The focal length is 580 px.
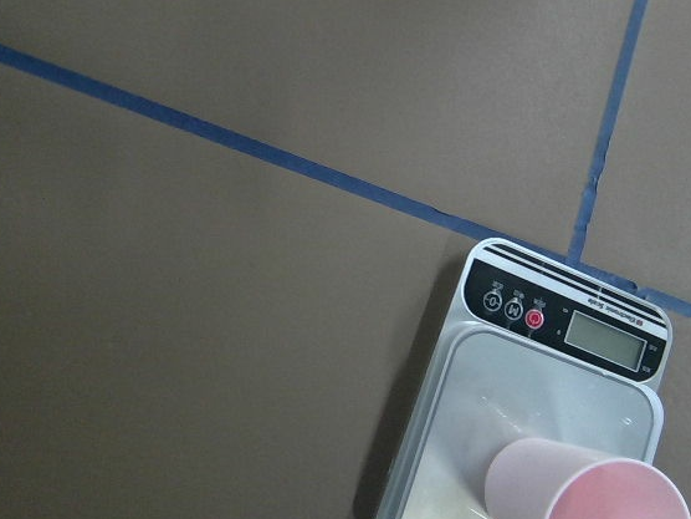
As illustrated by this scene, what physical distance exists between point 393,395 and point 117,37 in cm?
27.2

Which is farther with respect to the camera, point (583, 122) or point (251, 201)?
point (583, 122)

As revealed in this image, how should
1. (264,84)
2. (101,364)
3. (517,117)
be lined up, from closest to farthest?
(101,364) < (264,84) < (517,117)

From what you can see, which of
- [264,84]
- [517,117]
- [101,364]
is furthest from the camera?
[517,117]

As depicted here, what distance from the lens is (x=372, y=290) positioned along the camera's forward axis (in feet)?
1.187

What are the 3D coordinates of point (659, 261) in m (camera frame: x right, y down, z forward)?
(0.215, 0.002, 0.391)

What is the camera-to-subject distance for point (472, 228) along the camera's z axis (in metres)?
0.374

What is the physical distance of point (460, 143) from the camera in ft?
1.232

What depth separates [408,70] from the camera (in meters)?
0.373

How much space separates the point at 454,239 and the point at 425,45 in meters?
0.128

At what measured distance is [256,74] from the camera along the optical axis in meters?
0.358

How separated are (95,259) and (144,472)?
12.6 centimetres

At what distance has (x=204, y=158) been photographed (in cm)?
35.1

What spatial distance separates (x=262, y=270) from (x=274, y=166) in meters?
0.065

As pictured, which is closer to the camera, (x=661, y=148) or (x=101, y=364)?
(x=101, y=364)

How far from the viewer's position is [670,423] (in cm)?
38.6

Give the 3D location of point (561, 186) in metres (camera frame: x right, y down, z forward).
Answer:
(0.144, -0.049, 0.384)

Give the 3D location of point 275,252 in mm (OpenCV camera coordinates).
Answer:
(-43, -5, 354)

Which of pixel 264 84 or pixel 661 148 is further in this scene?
pixel 661 148

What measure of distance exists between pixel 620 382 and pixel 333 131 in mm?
233

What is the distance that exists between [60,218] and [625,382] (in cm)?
34.7

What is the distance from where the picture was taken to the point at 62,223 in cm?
33.7

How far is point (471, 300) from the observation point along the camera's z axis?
1.148ft
